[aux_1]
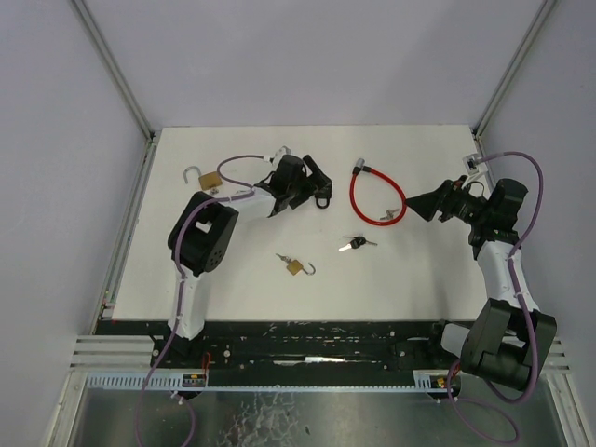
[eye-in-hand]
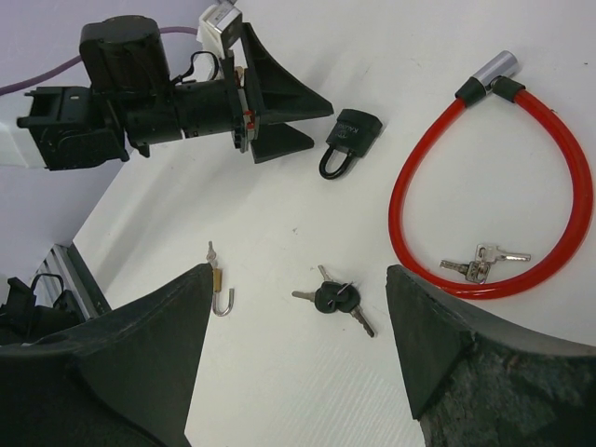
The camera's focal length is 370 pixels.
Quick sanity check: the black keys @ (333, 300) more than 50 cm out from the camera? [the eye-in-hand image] no
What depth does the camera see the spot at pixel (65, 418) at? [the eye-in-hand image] ~6.1 cm
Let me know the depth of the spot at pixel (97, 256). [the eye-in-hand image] ~71.0 cm
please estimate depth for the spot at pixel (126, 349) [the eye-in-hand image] ~7.7 cm
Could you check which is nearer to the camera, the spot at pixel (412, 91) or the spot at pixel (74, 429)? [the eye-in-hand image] the spot at pixel (74, 429)
